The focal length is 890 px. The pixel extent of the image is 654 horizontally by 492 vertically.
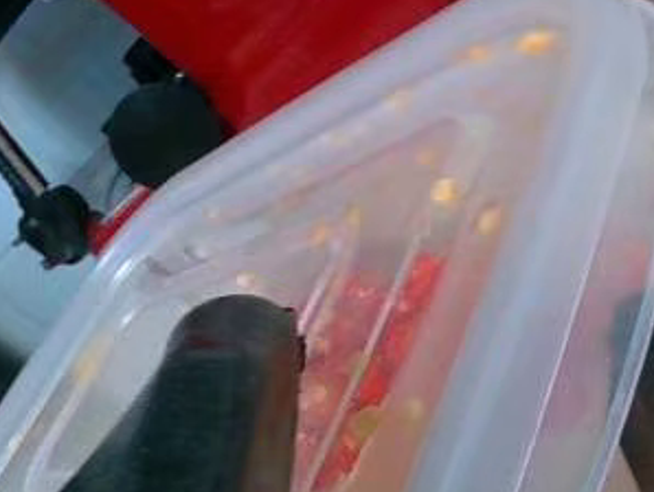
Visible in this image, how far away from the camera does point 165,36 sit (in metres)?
0.389

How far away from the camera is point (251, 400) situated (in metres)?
0.075

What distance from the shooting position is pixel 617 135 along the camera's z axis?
104 mm

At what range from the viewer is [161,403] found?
74 millimetres

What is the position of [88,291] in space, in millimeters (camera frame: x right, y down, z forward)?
(-70, 13, 269)

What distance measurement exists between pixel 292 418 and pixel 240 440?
0.058ft

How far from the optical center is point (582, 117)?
10.6cm

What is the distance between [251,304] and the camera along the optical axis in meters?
0.093

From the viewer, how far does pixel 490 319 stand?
0.291 feet

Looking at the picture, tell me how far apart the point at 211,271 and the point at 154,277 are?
0.023 meters

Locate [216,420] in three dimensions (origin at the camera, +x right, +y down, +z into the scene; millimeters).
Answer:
(-9, 14, 71)

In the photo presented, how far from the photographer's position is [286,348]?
0.287ft

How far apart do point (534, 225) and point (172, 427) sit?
0.146 feet

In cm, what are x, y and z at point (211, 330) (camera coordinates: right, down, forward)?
(-1.1, 0.8, 8.5)

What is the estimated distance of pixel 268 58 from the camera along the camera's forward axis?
0.385 m
